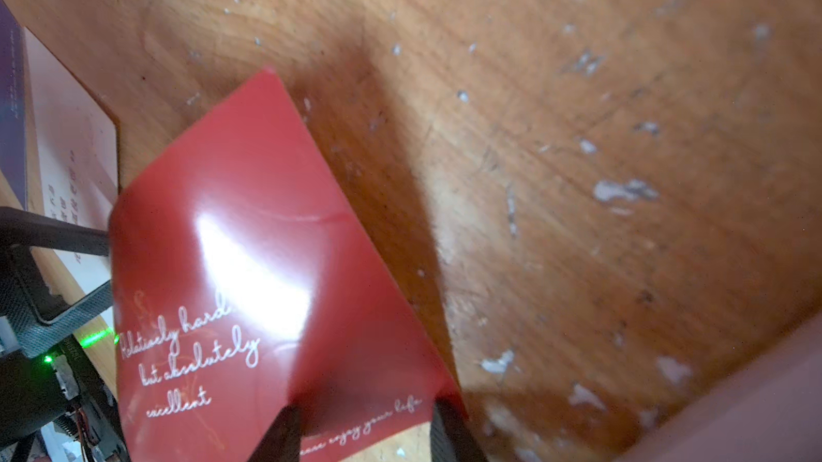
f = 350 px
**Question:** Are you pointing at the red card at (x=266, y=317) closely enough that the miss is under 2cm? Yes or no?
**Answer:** No

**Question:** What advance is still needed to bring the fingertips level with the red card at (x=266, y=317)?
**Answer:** The along-axis distance from the fingertips to the red card at (x=266, y=317) works out to 0.016m.

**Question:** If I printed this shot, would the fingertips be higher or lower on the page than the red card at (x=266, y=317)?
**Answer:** The fingertips are lower in the shot.

